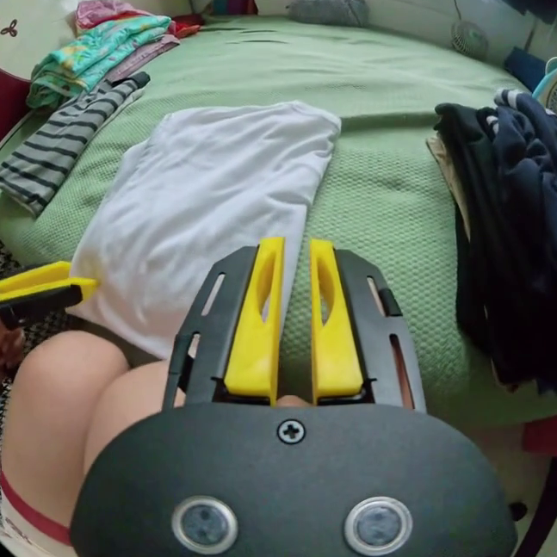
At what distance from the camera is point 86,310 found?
0.888ft

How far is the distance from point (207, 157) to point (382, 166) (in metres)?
0.239

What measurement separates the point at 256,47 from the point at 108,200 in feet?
2.319

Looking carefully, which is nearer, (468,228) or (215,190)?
(468,228)

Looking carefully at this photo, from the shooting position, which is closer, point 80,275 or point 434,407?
point 434,407

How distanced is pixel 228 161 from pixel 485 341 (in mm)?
357

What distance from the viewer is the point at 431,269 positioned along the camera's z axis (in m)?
0.219

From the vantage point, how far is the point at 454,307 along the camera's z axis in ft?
0.659

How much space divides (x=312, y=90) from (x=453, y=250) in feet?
1.306

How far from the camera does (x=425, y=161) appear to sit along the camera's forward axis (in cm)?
27.8

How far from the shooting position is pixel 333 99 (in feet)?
1.198

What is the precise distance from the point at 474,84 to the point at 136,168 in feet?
3.184

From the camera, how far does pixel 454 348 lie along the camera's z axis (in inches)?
7.51

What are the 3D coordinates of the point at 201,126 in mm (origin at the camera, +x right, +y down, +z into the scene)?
(-124, -229, 313)

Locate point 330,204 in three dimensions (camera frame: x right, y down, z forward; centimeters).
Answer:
(6.1, -8.7, 27.1)

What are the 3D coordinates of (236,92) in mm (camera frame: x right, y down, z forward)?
(-91, -363, 385)

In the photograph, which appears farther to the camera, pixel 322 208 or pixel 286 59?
pixel 286 59

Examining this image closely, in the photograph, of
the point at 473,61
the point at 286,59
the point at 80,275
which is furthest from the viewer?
the point at 473,61

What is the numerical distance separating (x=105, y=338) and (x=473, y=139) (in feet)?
1.681

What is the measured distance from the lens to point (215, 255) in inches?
9.64

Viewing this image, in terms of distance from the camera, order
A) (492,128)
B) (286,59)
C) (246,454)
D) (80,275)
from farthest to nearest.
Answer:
(286,59) → (80,275) → (492,128) → (246,454)

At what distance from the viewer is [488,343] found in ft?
0.503

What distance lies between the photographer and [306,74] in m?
0.416
